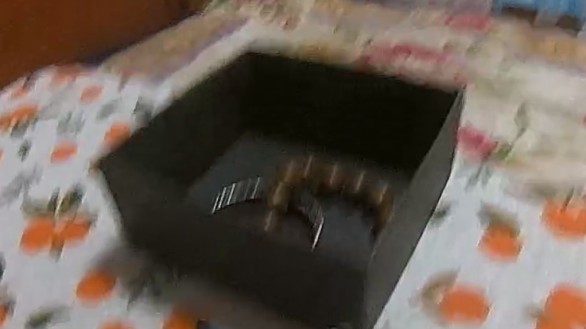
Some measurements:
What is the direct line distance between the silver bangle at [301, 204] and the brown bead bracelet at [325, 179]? 1.8 cm
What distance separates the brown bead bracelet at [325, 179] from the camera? 24.5 cm
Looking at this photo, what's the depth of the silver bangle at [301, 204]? 24.5 cm
